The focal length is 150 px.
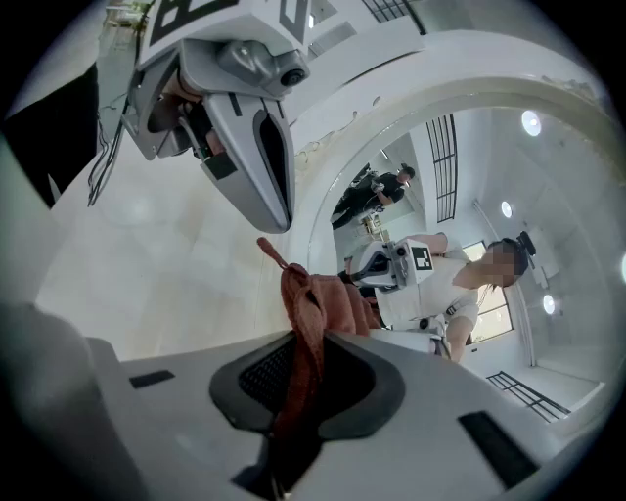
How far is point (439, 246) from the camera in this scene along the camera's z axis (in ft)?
1.75

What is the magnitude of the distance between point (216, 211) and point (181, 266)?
10.6cm

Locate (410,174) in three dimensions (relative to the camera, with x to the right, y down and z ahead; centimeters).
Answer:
(135.3, -112.4, 169.3)

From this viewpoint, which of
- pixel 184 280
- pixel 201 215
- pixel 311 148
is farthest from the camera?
pixel 311 148

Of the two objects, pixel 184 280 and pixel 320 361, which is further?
pixel 184 280

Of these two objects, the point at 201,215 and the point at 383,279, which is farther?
the point at 383,279

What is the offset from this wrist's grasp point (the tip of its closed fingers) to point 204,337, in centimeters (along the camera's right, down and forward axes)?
(-12.8, 4.9, 3.8)

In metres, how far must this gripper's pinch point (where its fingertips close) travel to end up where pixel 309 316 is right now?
0.01

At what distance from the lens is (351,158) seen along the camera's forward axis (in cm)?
23.1

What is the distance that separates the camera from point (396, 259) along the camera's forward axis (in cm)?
26.9

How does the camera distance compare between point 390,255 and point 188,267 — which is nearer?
point 188,267

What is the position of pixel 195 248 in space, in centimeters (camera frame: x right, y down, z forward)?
(-16.5, -1.0, 17.3)

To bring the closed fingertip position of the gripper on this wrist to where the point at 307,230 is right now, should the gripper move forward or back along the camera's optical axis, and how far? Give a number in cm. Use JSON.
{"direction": "forward", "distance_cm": 11.1}

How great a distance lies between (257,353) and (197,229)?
20.3 cm

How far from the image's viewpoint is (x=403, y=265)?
0.859 ft

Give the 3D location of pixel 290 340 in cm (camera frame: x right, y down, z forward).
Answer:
(-1.5, 5.8, 9.2)

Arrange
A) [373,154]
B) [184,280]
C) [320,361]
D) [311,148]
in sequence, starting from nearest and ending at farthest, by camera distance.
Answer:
[320,361], [184,280], [373,154], [311,148]

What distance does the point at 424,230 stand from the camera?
4937mm

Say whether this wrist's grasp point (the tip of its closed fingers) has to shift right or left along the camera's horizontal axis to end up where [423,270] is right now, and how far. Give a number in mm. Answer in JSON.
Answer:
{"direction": "right", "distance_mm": 227}

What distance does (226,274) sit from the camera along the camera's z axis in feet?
0.64

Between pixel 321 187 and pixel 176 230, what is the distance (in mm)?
227

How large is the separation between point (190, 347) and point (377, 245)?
33.1cm

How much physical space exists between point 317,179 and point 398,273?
23.0cm

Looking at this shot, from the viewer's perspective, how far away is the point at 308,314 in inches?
3.97

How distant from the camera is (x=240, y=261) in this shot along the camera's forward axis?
0.22m

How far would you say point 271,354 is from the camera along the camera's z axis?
71 millimetres
